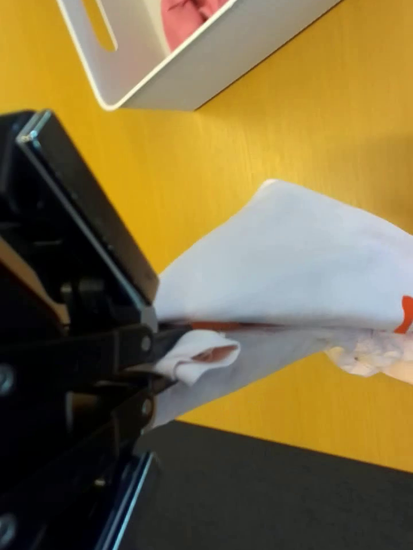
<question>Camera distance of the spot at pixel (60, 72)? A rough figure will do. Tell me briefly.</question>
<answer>Depth: 76 centimetres.</answer>
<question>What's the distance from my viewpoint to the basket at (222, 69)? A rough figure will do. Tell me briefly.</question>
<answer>Approximately 52 centimetres.</answer>
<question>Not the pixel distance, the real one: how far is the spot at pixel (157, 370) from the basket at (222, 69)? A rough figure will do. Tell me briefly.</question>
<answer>approx 47 centimetres</answer>
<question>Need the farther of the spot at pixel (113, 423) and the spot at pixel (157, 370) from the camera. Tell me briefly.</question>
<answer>The spot at pixel (157, 370) is more distant.</answer>
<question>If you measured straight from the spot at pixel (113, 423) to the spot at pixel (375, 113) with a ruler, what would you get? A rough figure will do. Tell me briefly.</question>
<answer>I'd say 48 centimetres.</answer>
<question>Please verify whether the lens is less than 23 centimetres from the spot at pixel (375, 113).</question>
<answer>Nope.</answer>
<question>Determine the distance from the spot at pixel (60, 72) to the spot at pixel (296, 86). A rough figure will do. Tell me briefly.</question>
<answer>Close to 46 centimetres.</answer>
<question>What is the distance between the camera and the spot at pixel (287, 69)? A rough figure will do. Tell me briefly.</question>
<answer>It's roughly 53 centimetres from the lens.</answer>
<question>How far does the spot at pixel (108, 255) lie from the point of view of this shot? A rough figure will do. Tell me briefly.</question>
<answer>Roughly 11 centimetres from the viewpoint.</answer>
